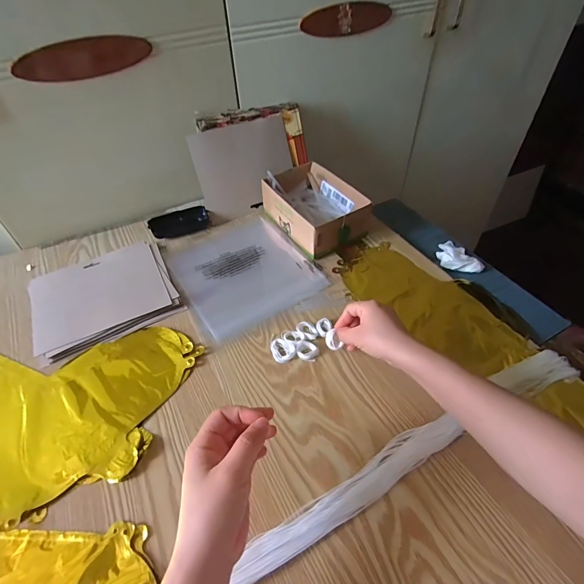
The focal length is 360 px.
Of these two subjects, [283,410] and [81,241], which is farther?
[81,241]

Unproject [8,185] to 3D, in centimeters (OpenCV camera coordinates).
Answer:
(-47.2, -17.8, 59.2)

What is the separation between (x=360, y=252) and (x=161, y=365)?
379mm

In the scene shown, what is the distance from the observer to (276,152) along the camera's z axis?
723mm

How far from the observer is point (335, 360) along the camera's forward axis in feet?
1.59

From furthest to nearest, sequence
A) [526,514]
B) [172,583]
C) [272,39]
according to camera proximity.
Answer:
[272,39] > [526,514] > [172,583]

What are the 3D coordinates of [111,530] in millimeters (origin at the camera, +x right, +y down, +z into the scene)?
(-180, 238, 355)

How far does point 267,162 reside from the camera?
0.72 m

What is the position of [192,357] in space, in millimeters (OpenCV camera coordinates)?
(-136, 89, 488)

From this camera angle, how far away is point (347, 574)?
0.33 m

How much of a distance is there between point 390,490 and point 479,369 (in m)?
0.21

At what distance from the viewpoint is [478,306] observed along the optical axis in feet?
1.76

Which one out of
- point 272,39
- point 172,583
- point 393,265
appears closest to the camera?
point 172,583

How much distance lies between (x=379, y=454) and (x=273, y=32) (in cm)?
72.3

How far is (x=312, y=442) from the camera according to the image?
41.2cm

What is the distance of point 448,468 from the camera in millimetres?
388

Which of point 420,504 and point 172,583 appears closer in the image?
point 172,583

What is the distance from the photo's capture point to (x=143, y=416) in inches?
17.23

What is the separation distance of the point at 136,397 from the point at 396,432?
32.6cm

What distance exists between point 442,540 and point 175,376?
35.1cm

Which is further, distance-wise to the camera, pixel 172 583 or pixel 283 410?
pixel 283 410

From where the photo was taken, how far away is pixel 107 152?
0.66m

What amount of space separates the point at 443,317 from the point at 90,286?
55.8 cm
